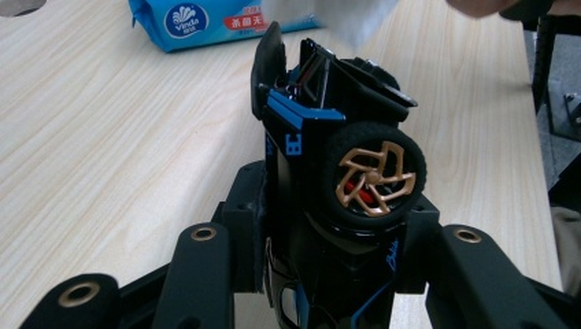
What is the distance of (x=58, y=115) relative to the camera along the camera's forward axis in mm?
233

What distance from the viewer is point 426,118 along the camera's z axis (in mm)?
240

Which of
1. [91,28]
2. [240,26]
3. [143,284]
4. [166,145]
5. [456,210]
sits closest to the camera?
[143,284]

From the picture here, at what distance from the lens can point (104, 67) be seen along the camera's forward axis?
0.866ft

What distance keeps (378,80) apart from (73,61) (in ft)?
0.990

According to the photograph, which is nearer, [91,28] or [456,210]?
[456,210]

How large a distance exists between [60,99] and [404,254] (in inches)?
11.23

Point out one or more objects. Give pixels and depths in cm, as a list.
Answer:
- black toy car (329, 156): 6.8 cm

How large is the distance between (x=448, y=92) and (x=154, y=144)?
24.6cm

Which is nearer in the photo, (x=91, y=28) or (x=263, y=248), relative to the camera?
(x=263, y=248)

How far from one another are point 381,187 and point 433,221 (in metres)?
0.017

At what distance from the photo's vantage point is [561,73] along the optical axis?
1230 millimetres

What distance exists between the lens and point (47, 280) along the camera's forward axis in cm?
16.8

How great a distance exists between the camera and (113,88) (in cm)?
25.0

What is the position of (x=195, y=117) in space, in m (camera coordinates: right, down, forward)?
(-0.075, -0.038, 0.235)

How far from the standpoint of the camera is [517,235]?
188 mm

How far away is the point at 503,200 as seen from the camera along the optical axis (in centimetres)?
20.2

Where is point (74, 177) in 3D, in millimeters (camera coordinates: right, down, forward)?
(-149, 9, 204)
